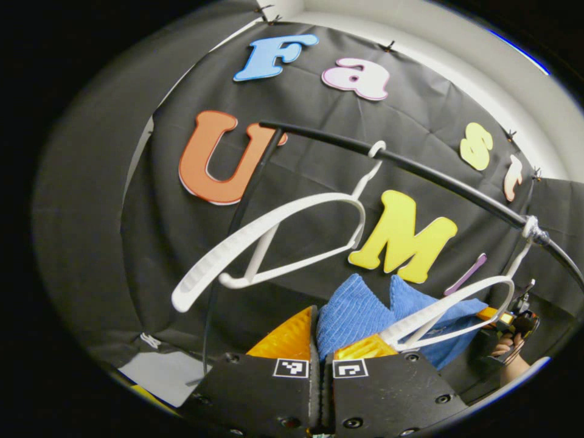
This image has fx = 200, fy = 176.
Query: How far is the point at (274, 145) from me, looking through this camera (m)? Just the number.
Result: 0.296
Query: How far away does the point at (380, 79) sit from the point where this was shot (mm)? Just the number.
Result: 399
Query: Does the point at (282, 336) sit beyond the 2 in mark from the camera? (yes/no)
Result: Yes
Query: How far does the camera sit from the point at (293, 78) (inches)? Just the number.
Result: 16.5
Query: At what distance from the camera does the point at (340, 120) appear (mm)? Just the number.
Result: 446
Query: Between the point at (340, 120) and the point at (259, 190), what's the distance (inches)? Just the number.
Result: 11.9
